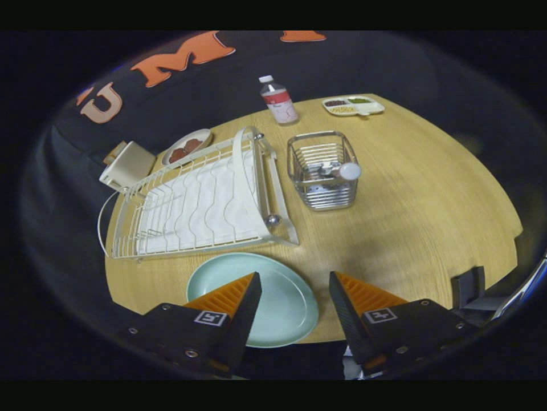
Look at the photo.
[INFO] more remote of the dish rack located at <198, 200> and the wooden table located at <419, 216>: the dish rack
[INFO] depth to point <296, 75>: 18.7 inches
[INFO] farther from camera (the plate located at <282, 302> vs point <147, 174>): point <147, 174>
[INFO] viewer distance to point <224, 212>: 12.9 inches
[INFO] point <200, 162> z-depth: 17.5 inches
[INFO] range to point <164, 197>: 16.9 inches
